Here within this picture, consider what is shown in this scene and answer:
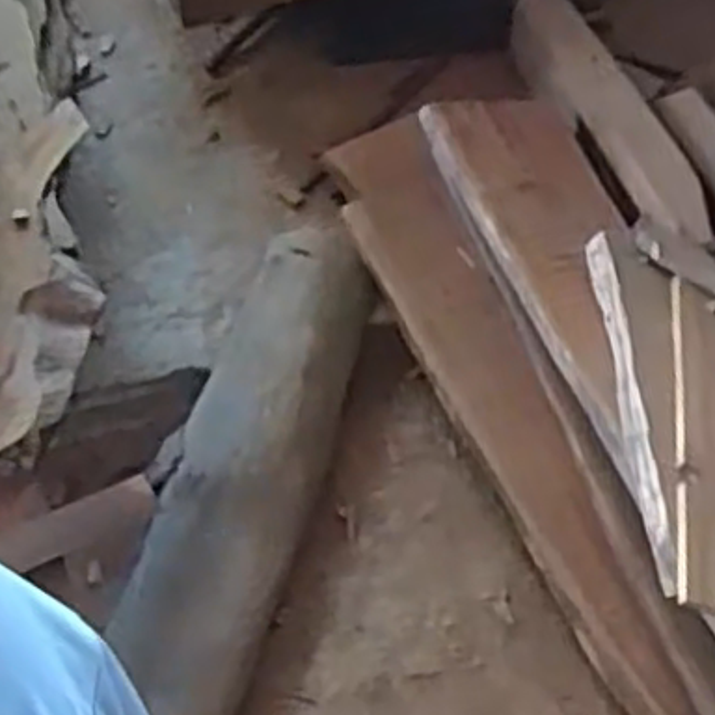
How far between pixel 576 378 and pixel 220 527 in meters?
0.526

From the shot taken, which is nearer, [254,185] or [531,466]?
[531,466]

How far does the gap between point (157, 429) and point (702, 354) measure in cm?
76.3

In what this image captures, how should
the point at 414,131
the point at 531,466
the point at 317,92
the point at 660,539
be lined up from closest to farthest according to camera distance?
the point at 660,539, the point at 531,466, the point at 414,131, the point at 317,92

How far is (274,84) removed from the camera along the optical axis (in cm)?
210.4

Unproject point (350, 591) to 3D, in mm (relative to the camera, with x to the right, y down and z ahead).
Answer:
(-9, 329, 1629)

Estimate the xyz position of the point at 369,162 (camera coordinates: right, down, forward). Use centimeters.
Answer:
(1.6, -30.3, 188.0)

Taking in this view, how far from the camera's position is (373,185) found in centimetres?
186.4

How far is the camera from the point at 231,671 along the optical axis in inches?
58.40

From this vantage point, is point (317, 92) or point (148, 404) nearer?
point (148, 404)

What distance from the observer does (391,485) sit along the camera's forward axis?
5.694 ft

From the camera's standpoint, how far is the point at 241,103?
6.848ft

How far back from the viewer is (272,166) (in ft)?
6.434

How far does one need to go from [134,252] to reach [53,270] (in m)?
0.387

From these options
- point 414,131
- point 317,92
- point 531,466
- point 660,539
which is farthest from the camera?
point 317,92

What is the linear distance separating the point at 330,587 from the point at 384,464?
214mm

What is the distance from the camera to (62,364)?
142.2 cm

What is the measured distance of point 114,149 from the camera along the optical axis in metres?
1.963

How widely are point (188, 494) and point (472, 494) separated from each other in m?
0.417

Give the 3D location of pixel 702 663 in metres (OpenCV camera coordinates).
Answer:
(0.435, 0.388, 1.496)

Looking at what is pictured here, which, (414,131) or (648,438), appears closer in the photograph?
(648,438)

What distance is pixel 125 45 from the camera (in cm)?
208.8

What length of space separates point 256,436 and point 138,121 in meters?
0.650
